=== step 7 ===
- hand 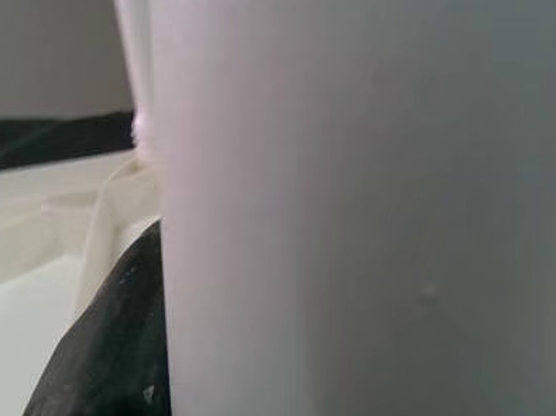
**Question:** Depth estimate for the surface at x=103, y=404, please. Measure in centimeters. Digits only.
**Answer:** 5.9

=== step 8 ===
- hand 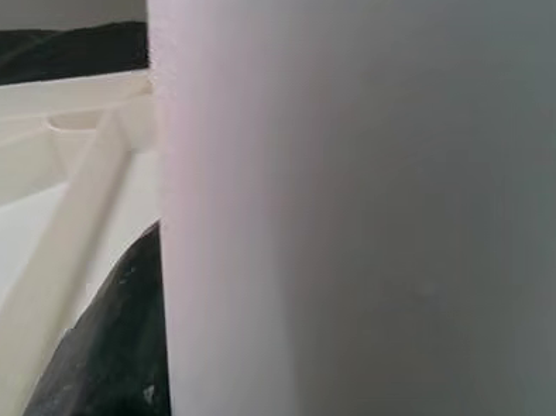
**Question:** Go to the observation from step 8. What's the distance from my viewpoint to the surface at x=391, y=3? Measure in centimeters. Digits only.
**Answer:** 4.4

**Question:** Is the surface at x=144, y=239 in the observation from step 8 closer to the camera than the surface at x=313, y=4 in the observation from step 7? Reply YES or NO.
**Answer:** NO

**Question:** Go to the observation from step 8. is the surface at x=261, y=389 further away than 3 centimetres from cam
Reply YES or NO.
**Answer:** YES

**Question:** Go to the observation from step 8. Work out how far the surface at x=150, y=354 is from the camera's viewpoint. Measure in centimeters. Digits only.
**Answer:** 6.2

